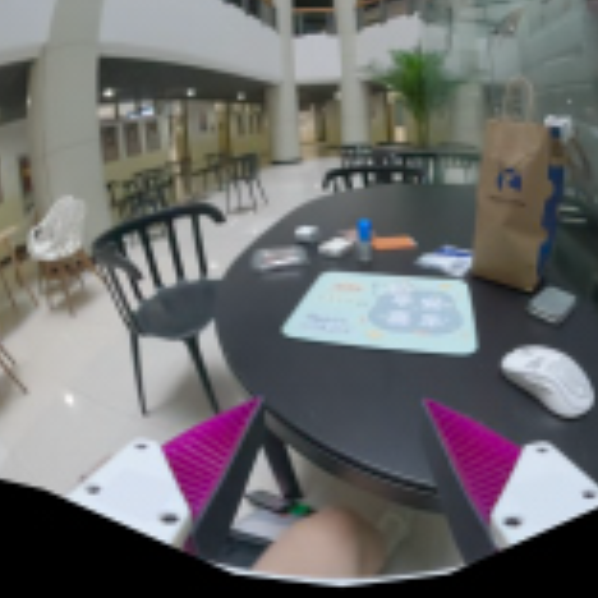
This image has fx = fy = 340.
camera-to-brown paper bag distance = 43 centimetres
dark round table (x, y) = 354,404
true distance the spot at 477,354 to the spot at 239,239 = 338 centimetres
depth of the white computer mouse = 26 centimetres
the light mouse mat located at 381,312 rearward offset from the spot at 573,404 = 24 centimetres
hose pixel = not in view
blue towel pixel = blue towel not found
